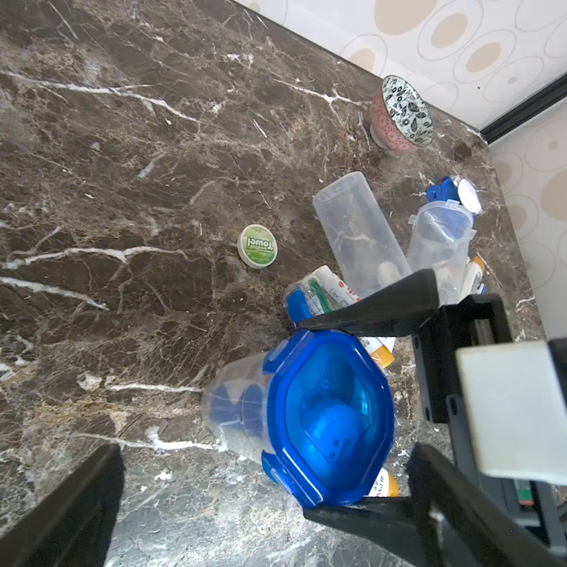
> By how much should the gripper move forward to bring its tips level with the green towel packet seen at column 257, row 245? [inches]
10.4 inches
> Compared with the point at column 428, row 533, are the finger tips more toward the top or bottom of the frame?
Top
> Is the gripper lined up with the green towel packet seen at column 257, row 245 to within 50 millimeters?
Yes
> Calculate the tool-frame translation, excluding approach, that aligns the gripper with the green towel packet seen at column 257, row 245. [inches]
Left: 0.3 inches / down: 1.3 inches
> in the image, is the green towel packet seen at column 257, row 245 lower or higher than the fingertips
Higher
